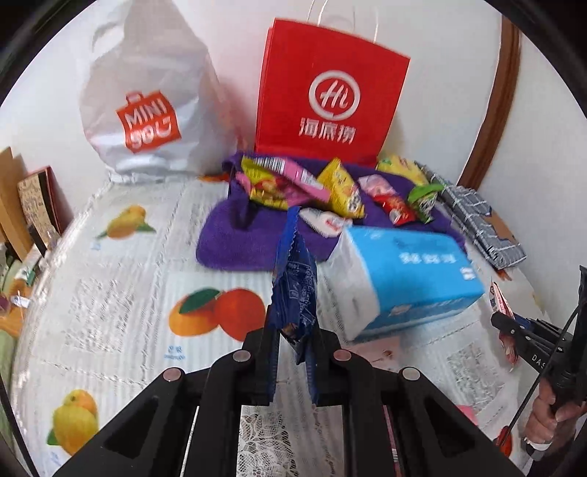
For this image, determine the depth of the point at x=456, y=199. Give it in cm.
Around 37.1 centimeters.

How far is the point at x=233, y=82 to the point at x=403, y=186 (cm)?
Around 39.2 centimeters.

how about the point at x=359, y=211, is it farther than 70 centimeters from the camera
No.

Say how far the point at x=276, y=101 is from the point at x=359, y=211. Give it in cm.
Around 21.2 centimeters.

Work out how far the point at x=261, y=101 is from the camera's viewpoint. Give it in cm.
Around 28.5 centimeters.

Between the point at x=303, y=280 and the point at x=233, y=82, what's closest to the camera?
The point at x=303, y=280.

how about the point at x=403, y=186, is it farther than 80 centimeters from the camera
No.

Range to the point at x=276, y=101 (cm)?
Around 28.8 centimeters.

